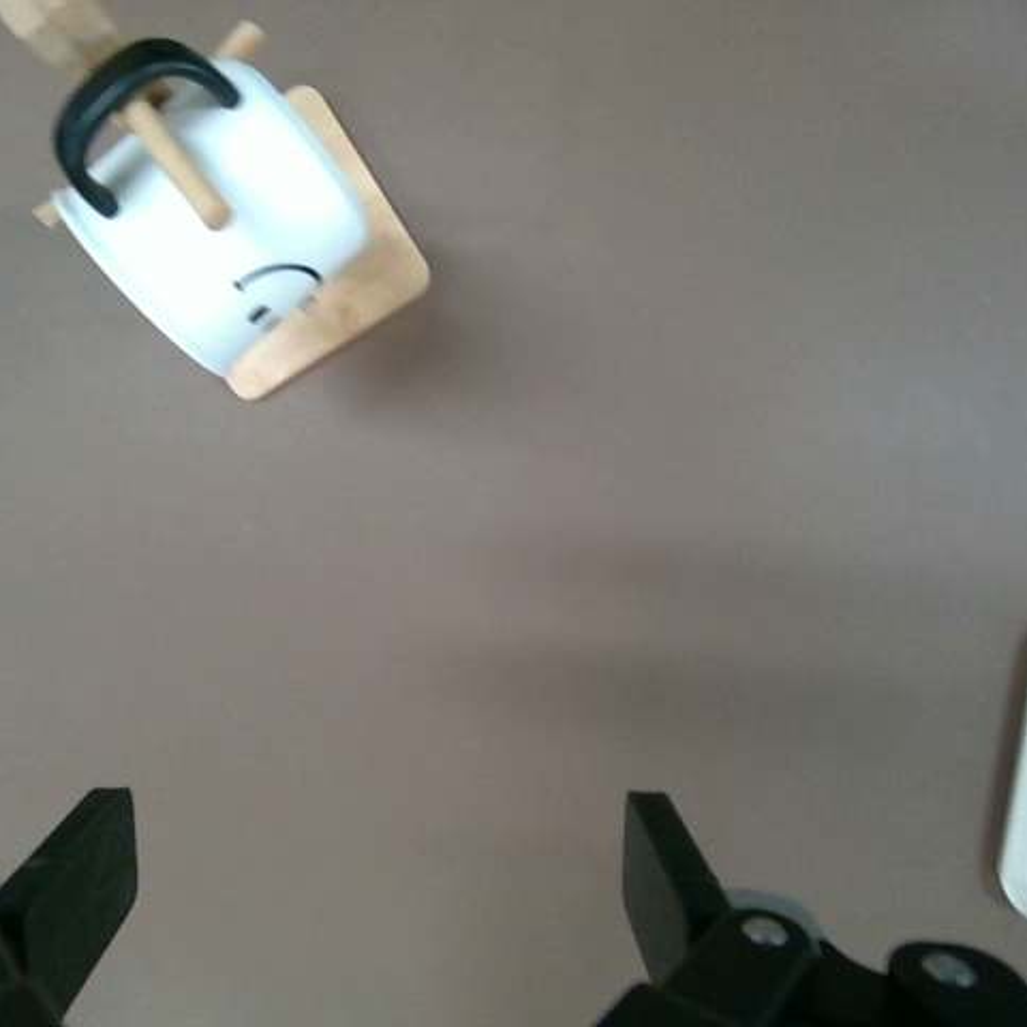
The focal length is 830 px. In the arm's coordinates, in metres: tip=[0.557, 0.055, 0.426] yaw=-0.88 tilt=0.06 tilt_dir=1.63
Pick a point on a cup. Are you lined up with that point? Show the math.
Cup: pixel (215, 221)
Going straight down, the gripper lands at: (447, 576)
Error right in the picture ≈ -0.059 m
Error up in the picture ≈ 0.150 m
Picture right, in the arm's axes = (cos(yaw), sin(yaw)) = (cos(-0.88), sin(-0.88)) = (0.637, -0.771)
Picture up, in the arm's axes = (-sin(yaw), cos(yaw)) = (0.771, 0.637)
Move = error right × picture right + error up × picture up = -0.059 × (0.637, -0.771) + 0.150 × (0.771, 0.637) = (0.078, 0.141) m
Goal = tip + move = (0.557, 0.055) + (0.078, 0.141) = (0.635, 0.196) m
Distance to move = √(0.078² + 0.141²) = 0.161 m
Lined up (within 0.02 m)? 0.161 ≥ 0.02, so no
